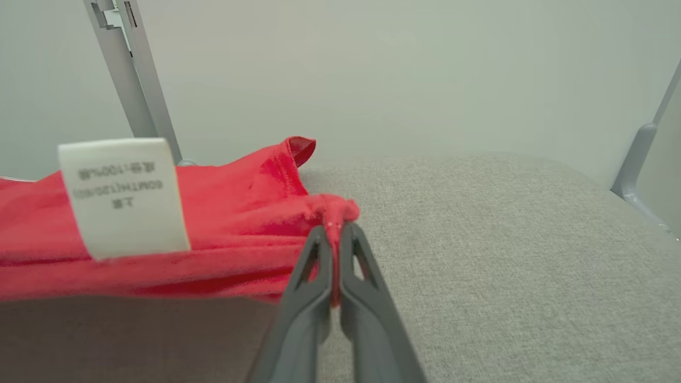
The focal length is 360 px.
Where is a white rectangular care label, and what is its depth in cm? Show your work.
Location: (122, 196)
Edge pixels: (72, 207), (178, 187)
Size in the image = √((178 - 72)² + (207 - 187)²) = 108 px
Actual size ≈ 2.7 cm
Depth = focal length · actual size / size in the image = 360 · 2.7 / 108 = 9.0 cm
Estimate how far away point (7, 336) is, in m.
0.200
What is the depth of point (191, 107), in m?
0.624
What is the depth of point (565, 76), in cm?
65.8
